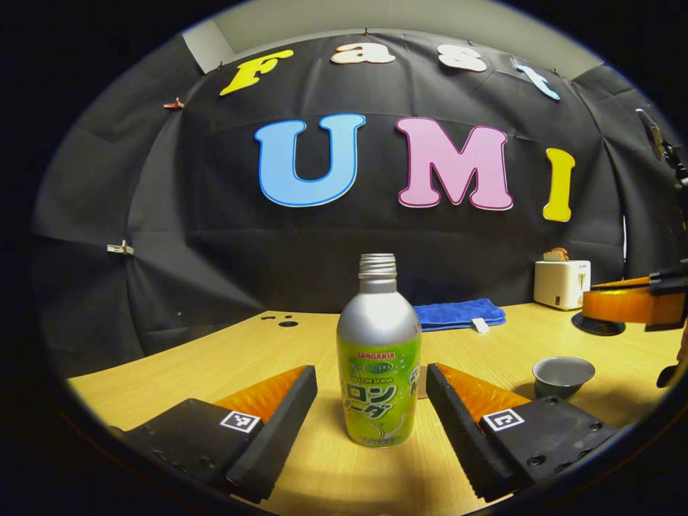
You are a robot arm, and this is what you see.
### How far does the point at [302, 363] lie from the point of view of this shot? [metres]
The point at [302, 363] sits about 0.348m away.

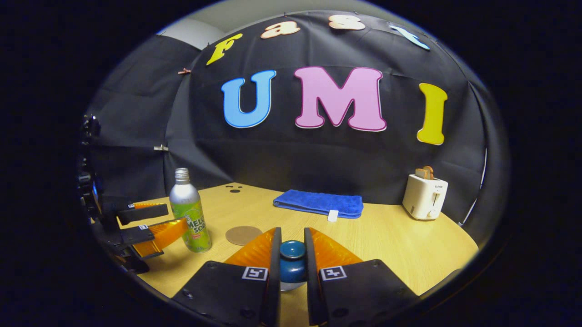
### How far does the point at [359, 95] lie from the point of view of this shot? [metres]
The point at [359, 95] sits about 0.488m away.

